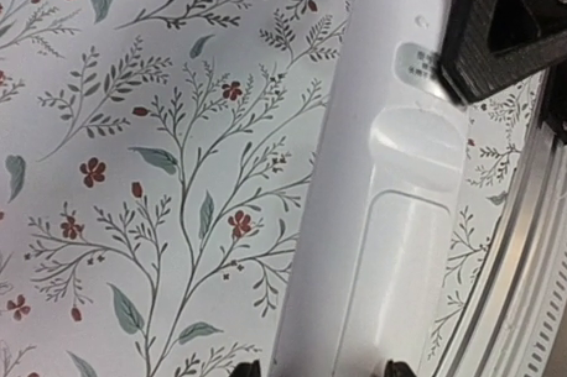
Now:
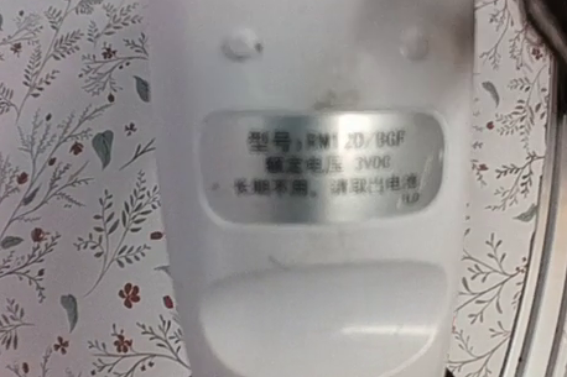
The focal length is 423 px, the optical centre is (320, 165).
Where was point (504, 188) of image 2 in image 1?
[484, 168]
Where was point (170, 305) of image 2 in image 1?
[138, 194]
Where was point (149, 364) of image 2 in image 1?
[98, 257]
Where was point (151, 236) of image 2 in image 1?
[134, 111]
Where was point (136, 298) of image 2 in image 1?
[100, 177]
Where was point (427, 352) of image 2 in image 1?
moved
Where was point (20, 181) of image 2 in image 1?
out of view
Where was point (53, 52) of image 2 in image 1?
out of view
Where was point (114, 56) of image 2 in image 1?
out of view
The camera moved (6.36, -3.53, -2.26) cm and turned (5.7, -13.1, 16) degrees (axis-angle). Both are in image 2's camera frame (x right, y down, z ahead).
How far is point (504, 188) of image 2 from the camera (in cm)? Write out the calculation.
In image 1: (484, 168)
Lens distortion: too large to triangulate
Depth by eye ≈ 33.5 cm
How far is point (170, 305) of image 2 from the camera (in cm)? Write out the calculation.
In image 1: (138, 194)
Lens distortion: too large to triangulate
Depth by eye ≈ 27.2 cm
